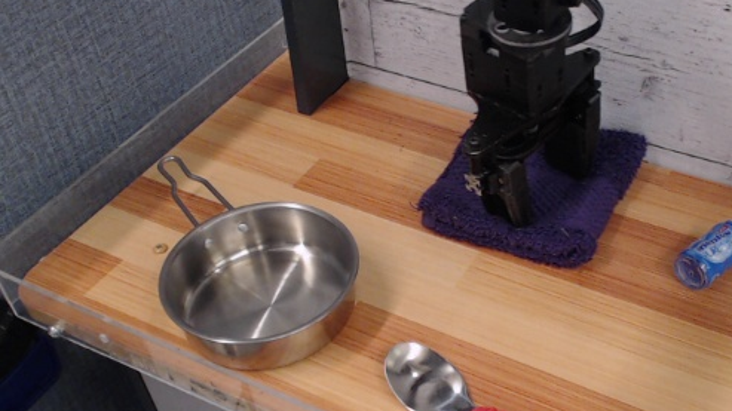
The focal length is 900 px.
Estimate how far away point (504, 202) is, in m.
0.480
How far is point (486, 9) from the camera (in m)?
0.441
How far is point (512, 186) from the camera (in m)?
0.456
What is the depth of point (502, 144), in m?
0.465
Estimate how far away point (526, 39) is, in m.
0.417
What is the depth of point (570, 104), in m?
0.485
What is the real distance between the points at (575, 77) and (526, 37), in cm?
6.0
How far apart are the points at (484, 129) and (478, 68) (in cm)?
3.3
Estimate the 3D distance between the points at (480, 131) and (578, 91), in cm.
7.0
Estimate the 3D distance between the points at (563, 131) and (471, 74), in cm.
7.0
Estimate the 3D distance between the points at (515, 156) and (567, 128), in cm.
5.4
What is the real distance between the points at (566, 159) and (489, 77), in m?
0.082
